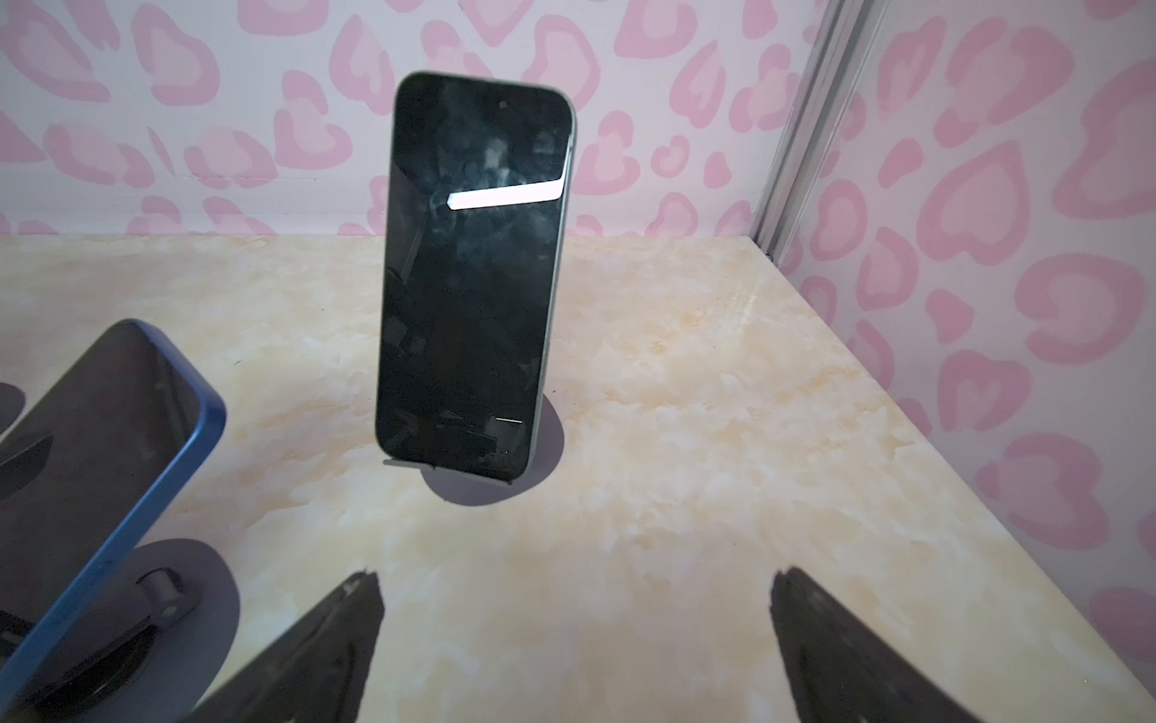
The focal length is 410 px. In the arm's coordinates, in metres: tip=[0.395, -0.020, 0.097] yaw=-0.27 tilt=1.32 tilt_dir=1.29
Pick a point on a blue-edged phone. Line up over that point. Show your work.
Blue-edged phone: at (106, 438)
Where the gripper would land: (560, 697)
Error right in the image ~ -0.143 m
Error up in the image ~ 0.042 m
Image right, in the arm's axes = (cos(yaw), sin(yaw)) = (cos(-0.27), sin(-0.27)) = (0.964, -0.267)
Image up, in the arm's axes = (-sin(yaw), cos(yaw)) = (0.267, 0.964)
Move = error right * image right + error up * image up = -0.143 * (0.964, -0.267) + 0.042 * (0.267, 0.964) = (-0.127, 0.079) m
New position = tip + move = (0.395, -0.020) + (-0.127, 0.079) = (0.268, 0.059) m
Length of the move = sqrt((-0.127)**2 + 0.079**2) = 0.150 m
Lined up to begin with (within 0.02 m)? 0.150 >= 0.02, so no
